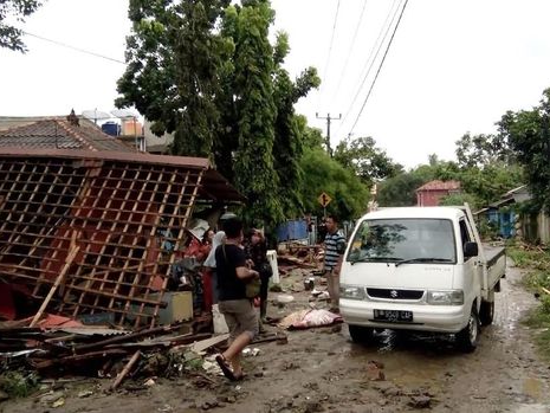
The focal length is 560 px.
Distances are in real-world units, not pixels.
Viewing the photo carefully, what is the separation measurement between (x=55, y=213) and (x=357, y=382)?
6.41m

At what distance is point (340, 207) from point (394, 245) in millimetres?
25270

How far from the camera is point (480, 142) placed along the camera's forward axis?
5667 centimetres

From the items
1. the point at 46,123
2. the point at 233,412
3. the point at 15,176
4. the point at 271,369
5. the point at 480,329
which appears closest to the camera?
the point at 233,412

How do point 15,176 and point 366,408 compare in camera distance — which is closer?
point 366,408

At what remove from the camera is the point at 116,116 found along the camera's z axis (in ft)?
99.5

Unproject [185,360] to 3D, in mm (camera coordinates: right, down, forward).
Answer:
(-1121, 1915, 6991)

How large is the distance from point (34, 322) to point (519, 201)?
3335cm

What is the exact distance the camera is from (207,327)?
29.7 feet

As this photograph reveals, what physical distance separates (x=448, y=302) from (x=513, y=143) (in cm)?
2452

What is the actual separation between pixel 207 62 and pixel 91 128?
7831mm

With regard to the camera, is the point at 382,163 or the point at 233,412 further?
the point at 382,163

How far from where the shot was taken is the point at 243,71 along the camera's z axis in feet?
67.6

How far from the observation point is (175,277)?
1057 cm

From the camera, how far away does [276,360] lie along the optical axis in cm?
763

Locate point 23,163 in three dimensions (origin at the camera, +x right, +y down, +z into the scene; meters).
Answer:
(-5.03, -0.85, 11.13)

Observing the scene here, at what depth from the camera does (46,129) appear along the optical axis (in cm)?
1911

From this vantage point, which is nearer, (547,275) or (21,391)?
(21,391)

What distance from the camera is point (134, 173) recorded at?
1063cm

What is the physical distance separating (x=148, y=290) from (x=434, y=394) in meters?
4.59

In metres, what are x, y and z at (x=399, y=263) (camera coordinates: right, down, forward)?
(1.67, 0.77, 7.64)

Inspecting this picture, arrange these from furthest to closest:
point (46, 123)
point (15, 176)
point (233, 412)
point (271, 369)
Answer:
1. point (46, 123)
2. point (15, 176)
3. point (271, 369)
4. point (233, 412)

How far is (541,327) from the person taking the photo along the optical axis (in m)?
9.56
